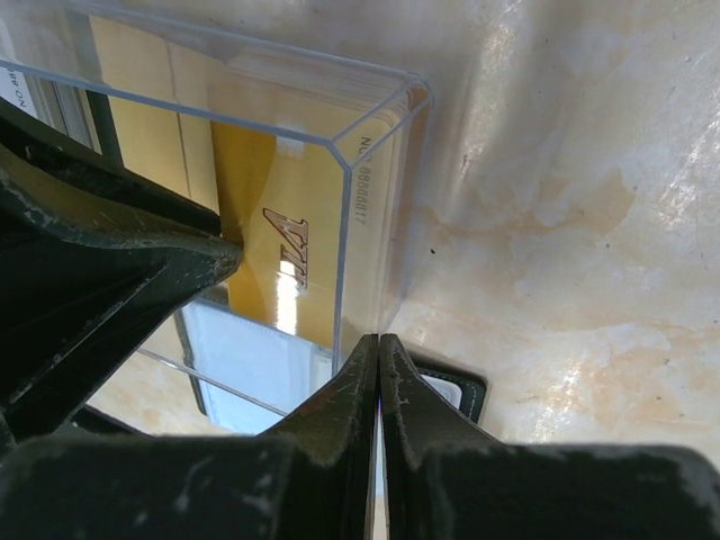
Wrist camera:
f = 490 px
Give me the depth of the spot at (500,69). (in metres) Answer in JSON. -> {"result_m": 0.133}
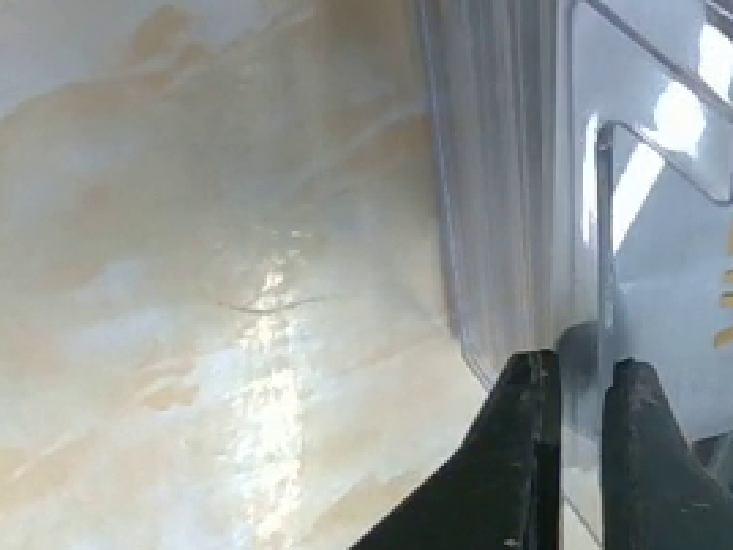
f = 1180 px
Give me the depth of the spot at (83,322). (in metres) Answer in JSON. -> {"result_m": 0.151}
